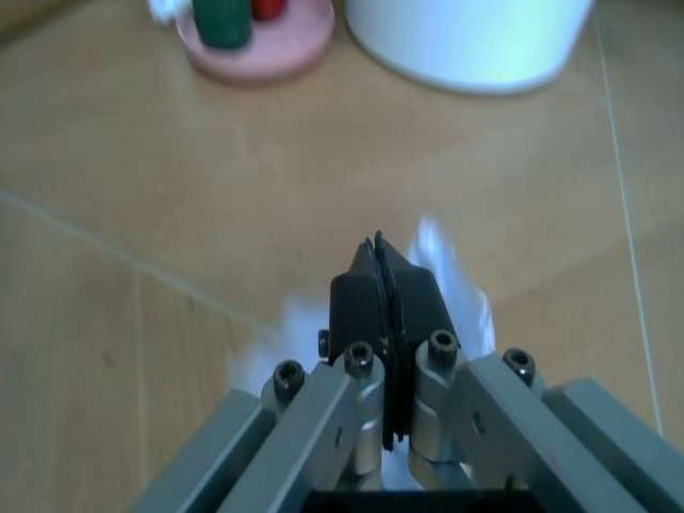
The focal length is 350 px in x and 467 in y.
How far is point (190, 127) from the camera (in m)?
0.401
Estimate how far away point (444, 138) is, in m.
0.399
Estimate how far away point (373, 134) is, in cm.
40.0
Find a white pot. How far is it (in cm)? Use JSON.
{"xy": [483, 47], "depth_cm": 41.2}
